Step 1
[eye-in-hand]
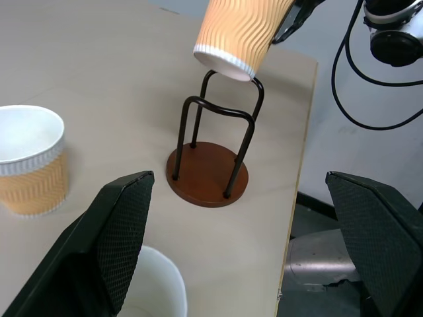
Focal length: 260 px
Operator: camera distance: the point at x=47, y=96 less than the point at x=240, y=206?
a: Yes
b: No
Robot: b
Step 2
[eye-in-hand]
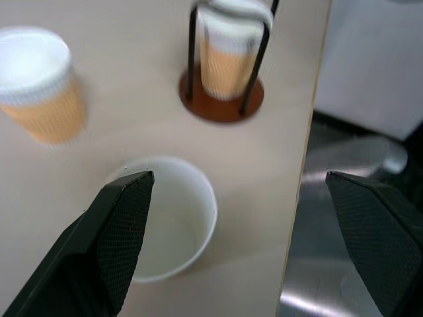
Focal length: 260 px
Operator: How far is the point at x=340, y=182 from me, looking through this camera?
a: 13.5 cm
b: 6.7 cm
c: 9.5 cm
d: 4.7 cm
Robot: c
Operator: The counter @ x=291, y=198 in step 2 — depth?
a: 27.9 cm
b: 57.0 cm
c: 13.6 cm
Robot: a
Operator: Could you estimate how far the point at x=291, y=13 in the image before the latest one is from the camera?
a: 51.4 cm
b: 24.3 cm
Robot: b
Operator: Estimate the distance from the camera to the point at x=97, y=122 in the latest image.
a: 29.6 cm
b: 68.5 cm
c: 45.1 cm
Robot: a
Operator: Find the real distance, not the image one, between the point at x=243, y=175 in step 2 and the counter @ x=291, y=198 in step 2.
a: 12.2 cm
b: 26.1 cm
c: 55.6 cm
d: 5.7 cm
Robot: d
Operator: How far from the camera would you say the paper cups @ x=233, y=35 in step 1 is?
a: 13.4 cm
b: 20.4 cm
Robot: b
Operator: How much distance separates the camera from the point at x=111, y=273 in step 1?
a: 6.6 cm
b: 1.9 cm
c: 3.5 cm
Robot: a
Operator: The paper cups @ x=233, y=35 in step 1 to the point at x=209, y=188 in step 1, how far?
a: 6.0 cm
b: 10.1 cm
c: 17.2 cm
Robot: c
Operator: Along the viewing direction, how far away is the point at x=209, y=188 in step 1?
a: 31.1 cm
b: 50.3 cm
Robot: a
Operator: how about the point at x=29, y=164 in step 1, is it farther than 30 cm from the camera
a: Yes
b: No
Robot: b
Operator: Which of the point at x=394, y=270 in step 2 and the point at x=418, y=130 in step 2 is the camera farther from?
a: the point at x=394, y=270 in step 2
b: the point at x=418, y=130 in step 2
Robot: b
